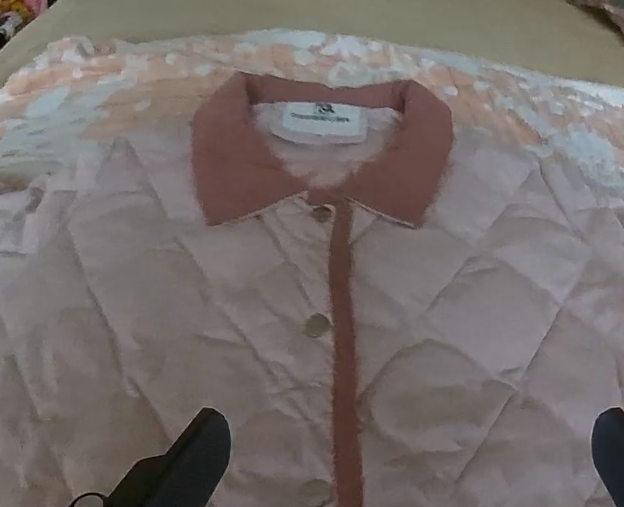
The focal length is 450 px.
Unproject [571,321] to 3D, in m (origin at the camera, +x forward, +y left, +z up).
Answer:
(0.250, -0.166, -0.042)

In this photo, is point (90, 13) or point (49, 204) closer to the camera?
point (49, 204)

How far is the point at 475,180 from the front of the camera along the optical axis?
13.46 inches

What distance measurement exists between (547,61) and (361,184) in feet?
1.616

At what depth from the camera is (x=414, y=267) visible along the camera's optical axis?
0.291m

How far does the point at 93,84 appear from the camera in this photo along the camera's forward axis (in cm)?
52.0

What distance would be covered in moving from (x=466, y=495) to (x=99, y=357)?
227 millimetres

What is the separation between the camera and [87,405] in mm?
231

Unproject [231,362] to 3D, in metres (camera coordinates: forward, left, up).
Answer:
(0.252, 0.048, -0.062)

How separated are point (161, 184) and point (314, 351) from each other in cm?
19.0

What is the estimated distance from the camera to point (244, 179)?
0.339 metres

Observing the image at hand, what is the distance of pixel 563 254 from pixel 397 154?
153 mm

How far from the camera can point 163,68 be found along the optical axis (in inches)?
20.10

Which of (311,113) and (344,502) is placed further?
(311,113)

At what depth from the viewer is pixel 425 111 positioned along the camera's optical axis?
383mm

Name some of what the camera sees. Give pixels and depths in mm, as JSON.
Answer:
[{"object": "dusty-rose collar", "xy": [322, 151], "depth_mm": 377}, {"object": "pale pink quilted jacket", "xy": [236, 339], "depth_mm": 262}]

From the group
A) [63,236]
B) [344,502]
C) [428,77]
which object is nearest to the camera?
[344,502]

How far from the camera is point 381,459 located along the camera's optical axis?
210mm
